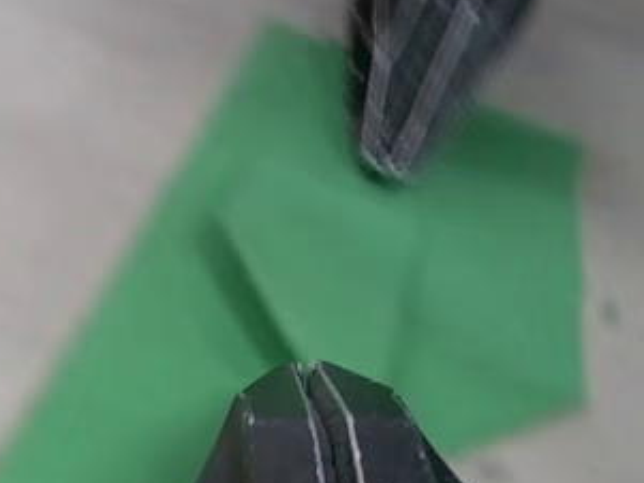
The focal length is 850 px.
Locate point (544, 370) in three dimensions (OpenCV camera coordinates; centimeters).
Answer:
(3.4, 2.0, 13.1)

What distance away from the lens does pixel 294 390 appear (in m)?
0.083

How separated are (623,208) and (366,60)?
2.26 inches

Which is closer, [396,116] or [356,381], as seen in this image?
[356,381]

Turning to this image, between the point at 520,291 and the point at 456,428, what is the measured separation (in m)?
0.034

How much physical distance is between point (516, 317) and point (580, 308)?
13mm

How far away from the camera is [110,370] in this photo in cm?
10.9

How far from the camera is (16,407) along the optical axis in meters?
0.102

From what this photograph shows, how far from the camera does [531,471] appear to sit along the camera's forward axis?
11.7cm

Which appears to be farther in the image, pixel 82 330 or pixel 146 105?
pixel 146 105

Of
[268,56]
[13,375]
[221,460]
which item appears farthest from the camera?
[268,56]

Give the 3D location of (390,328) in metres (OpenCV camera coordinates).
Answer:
(0.010, 0.013, 0.122)

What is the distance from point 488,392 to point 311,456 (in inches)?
2.42

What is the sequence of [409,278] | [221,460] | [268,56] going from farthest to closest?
[268,56], [409,278], [221,460]

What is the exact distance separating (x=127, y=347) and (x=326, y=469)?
52 mm

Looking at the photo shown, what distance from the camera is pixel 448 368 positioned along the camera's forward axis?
0.411 feet

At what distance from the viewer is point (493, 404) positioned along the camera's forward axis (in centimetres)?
12.3

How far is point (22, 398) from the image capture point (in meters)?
0.103

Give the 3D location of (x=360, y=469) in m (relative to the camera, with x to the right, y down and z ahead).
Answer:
(0.003, 0.018, 0.067)

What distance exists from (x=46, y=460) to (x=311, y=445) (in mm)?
43

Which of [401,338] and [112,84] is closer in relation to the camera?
[401,338]

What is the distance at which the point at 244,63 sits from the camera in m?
0.170

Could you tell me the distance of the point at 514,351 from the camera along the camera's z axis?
13.2 centimetres
